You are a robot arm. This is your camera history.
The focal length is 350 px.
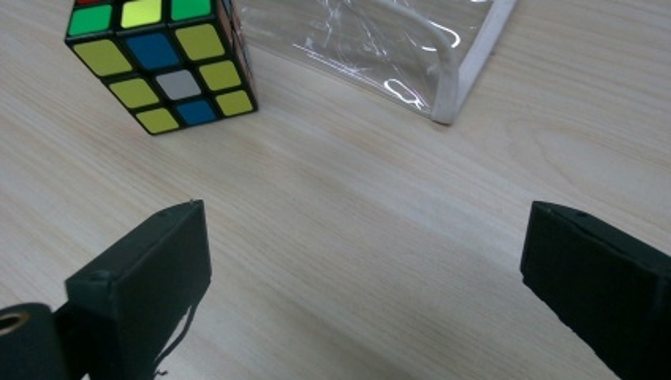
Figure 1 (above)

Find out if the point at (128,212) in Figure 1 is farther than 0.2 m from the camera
no
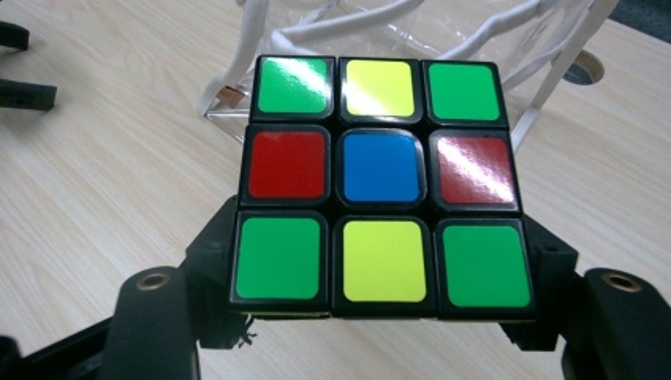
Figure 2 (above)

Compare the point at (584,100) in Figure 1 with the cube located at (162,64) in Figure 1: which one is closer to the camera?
The cube located at (162,64) in Figure 1, by the look of it.
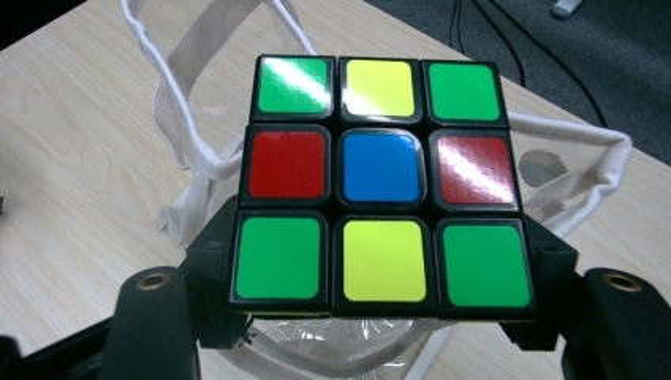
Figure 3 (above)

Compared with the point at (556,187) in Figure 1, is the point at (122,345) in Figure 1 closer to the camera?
yes
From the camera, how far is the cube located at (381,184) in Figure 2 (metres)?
That's 0.061 m.
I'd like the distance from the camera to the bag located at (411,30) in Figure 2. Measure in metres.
Depth: 0.361 m.
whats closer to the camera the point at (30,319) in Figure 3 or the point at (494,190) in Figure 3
The nearer one is the point at (494,190) in Figure 3.
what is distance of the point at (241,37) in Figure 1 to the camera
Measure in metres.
It's about 0.172 m away.
